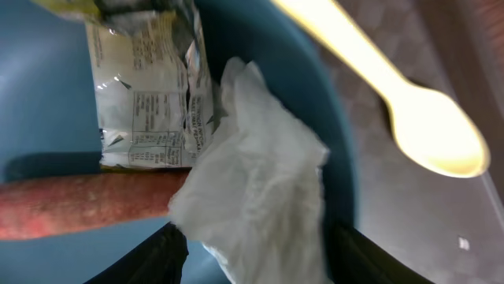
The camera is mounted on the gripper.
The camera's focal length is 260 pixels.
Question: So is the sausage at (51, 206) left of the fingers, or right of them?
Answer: Left

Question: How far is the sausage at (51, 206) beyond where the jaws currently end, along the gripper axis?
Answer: 0.5 inches

